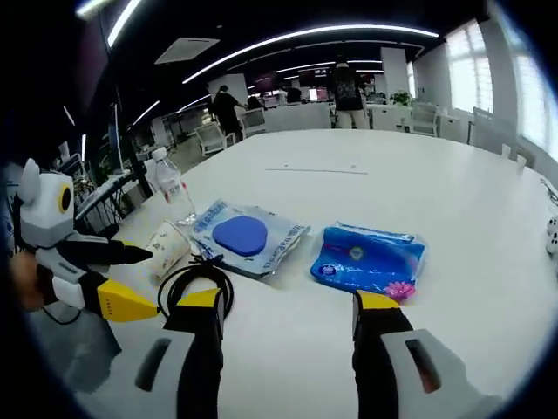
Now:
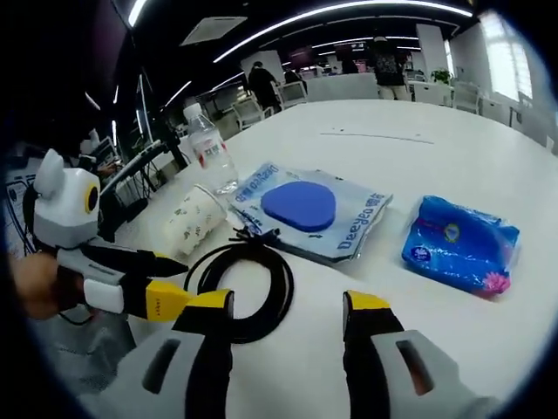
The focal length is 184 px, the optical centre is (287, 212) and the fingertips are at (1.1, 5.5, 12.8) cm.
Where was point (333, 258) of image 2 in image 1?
[259, 274]
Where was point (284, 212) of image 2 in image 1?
[229, 241]
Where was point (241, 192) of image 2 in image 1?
[198, 224]
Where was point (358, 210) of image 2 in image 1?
[281, 239]
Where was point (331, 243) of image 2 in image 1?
[259, 264]
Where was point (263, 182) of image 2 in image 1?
[215, 216]
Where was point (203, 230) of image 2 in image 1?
[175, 259]
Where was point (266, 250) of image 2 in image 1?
[214, 269]
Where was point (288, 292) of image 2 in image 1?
[229, 298]
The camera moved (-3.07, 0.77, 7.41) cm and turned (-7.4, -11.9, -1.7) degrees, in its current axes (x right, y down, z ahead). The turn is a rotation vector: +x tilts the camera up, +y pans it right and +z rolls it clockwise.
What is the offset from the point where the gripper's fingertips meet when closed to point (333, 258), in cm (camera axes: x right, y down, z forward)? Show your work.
Match in image 1: (259, 274)
Lens distortion: too large to triangulate
Depth ≈ 15.5 cm
Right of the camera ≈ 4.0 cm
Down from the camera ≈ 4.1 cm
From the fingertips = (right, down, depth) - fingertips = (4.0, 4.1, 15.5) - (1.1, 5.5, 12.8) = (2.9, -1.4, 2.7) cm
Between the fingers? no
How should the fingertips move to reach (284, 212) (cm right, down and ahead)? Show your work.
Match in image 1: (229, 241)
Lens distortion: too large to triangulate
Depth ≈ 22.4 cm
Right of the camera = (x - centre x) × depth / focal length = (284 - 287) × 22.4 / 184 = -0.4 cm
Down from the camera = (y - centre y) × depth / focal length = (212 - 212) × 22.4 / 184 = 0.0 cm
From the fingertips = (right, down, depth) - fingertips = (-0.4, 0.0, 22.4) - (1.1, 5.5, 12.8) = (-1.5, -5.5, 9.6) cm
Between the fingers? no
